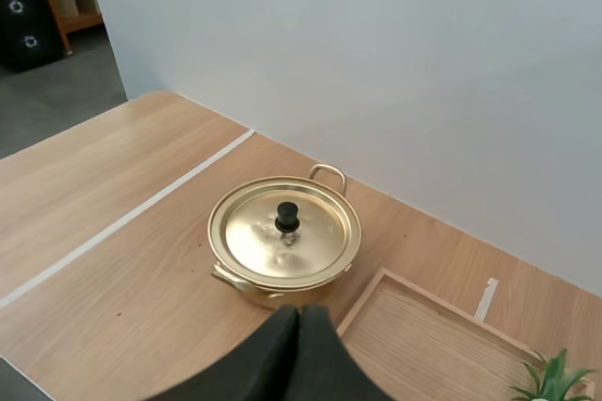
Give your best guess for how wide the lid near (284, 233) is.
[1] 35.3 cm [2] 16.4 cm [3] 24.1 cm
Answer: 2
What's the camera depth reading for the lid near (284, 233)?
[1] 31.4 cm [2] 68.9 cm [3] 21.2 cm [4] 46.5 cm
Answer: 4
